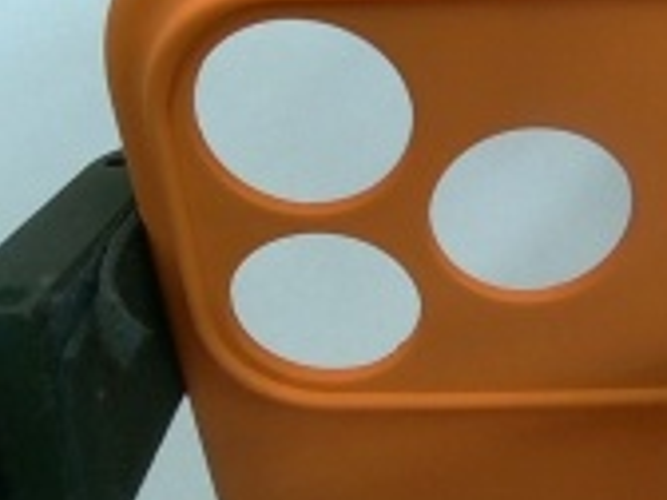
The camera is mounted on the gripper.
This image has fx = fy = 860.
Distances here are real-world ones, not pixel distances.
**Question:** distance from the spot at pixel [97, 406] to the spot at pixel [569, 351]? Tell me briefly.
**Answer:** Around 0.042 meters.

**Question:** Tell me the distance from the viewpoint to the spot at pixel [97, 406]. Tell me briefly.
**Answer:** It's about 0.078 meters away.

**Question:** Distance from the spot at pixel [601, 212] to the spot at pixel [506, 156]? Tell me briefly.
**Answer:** Just about 0.036 meters.

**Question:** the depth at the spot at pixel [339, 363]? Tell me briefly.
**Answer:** About 0.249 meters.

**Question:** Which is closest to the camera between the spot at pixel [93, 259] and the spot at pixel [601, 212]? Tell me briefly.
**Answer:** the spot at pixel [93, 259]

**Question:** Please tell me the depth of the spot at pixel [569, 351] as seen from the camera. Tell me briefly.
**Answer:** It's about 0.080 meters away.

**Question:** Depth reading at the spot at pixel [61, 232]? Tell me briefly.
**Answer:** I'd say 0.080 meters.

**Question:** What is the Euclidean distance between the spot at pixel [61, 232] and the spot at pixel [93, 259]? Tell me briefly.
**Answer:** 0.005 meters or so.

